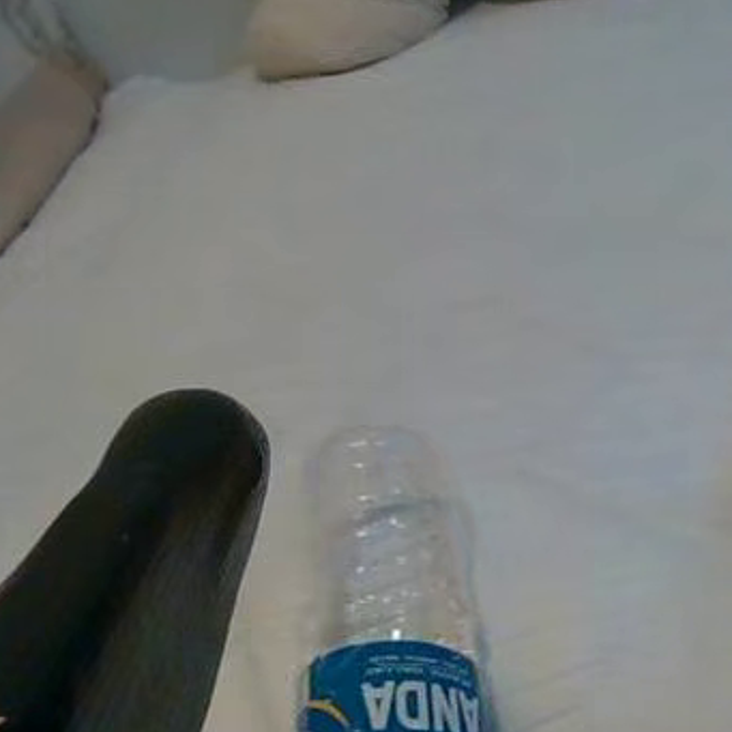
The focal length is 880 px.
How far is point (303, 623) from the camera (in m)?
0.35
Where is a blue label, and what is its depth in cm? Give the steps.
Position in the image: (393, 707)
Endpoints: (301, 710), (482, 719)
Size in pixels = √((482 − 301)² + (719 − 710)²) = 181 px
Physical size ≈ 5.6 cm
Distance from the camera = focal length × physical size ÷ size in pixels = 880 × 5.6 ÷ 181 = 27.2 cm
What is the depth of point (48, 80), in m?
1.00
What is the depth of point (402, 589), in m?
0.34
